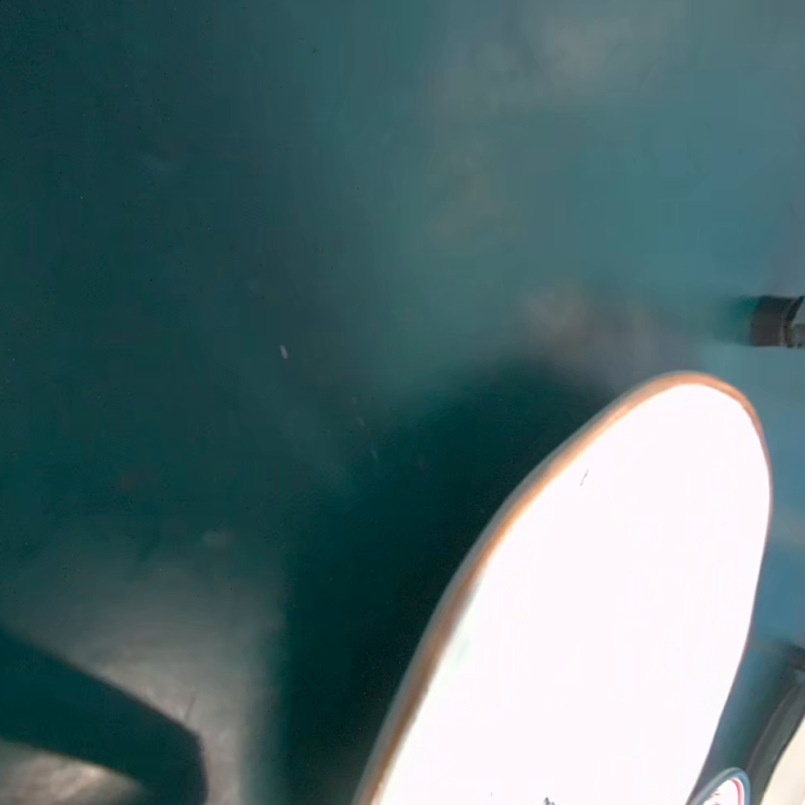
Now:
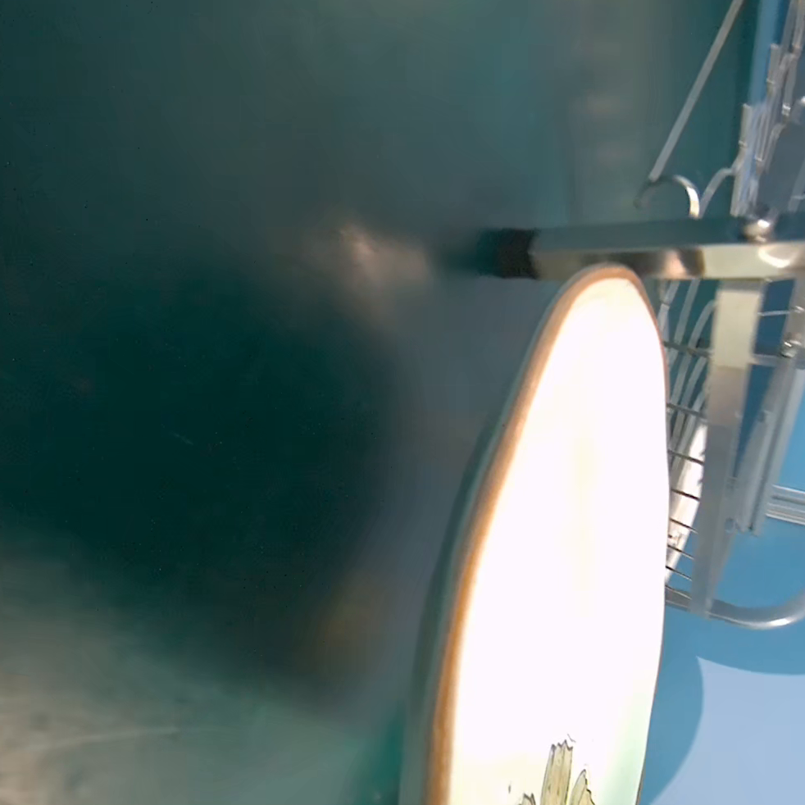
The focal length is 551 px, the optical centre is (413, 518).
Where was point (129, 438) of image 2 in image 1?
[440, 504]
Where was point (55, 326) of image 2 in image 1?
[408, 408]
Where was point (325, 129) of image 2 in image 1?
[625, 217]
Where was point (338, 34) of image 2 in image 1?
[648, 130]
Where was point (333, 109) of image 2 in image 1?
[634, 199]
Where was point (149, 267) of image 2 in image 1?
[478, 354]
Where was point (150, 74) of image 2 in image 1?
[506, 190]
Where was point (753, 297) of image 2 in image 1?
out of view
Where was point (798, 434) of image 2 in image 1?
out of view
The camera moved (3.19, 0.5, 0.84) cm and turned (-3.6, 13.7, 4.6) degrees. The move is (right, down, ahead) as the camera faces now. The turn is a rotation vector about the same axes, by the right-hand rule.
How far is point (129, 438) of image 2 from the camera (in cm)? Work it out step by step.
Match in image 1: (440, 504)
Lens distortion: small
With the camera's turn undone = (440, 504) rotated by (3.6, -13.7, -4.6) degrees = (304, 472)
Parallax in x = 304 - 129 = 175 px
Pixels from centre = 304 - 413 = -109 px
Depth = (focal length * move right - pixels from centre * move ahead) / parallax = (551 * 3.19 - (-109) * 0.84) / 175 = (1757.69 - (-91.56)) / 175 = 1849.25 / 175 = 10.6 cm
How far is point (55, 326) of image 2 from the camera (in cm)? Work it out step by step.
Match in image 1: (408, 408)
Lens distortion: small, but non-square pixels can throw off triangulation
Estimated depth ≈ 9.1 cm
